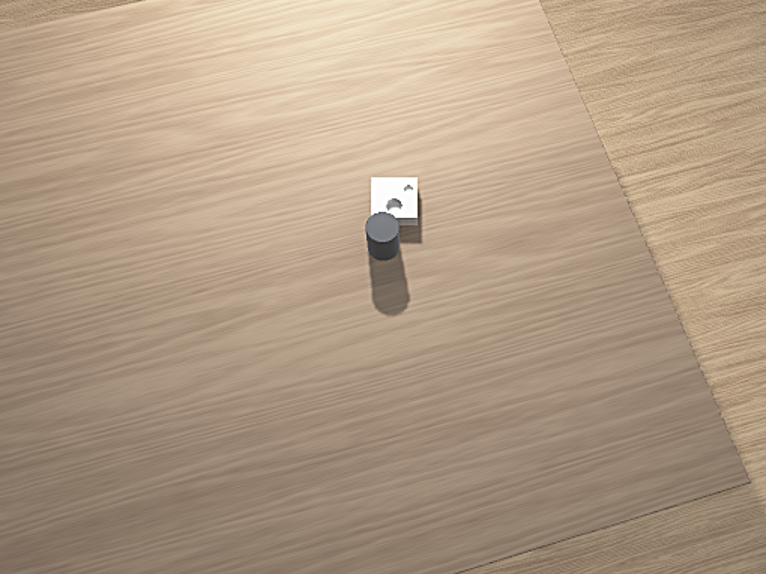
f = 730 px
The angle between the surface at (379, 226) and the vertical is 90 deg.
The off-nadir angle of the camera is 21 deg.
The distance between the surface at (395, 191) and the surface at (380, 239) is 0.112 meters.
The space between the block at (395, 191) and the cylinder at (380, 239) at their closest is 0.010 meters.
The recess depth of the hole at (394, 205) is 0.011 meters.
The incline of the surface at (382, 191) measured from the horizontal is 1 deg.
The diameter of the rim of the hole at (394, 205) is 0.025 meters.
